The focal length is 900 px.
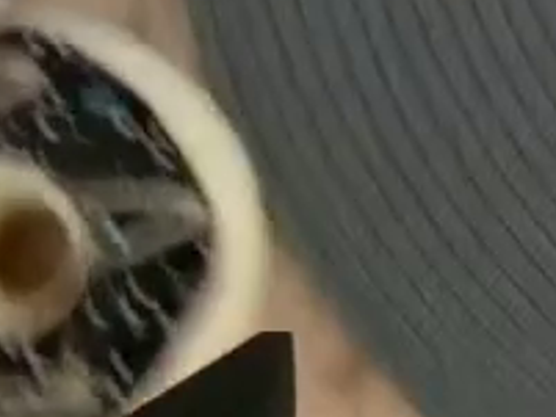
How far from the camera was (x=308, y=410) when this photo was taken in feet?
0.574

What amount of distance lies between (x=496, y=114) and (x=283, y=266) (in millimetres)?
50

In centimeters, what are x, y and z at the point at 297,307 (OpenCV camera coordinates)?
(0.4, 1.9, 17.4)

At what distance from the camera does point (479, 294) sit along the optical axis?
6.62 inches

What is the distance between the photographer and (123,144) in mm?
122

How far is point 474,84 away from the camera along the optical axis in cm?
16.7

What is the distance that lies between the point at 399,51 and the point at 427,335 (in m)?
0.054

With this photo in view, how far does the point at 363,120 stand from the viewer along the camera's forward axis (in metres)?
0.172

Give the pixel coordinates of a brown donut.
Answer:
(1, 247)

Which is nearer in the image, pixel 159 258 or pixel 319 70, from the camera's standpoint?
pixel 159 258

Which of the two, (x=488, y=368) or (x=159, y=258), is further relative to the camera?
(x=488, y=368)

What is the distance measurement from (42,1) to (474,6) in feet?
0.269

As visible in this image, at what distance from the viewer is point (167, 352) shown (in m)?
0.121

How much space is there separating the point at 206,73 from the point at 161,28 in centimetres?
1.2

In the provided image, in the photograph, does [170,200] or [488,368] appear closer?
[170,200]

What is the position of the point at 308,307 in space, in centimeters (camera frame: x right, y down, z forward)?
(0.6, 1.9, 17.4)

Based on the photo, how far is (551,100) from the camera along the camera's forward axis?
16.4 cm

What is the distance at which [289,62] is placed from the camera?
174mm
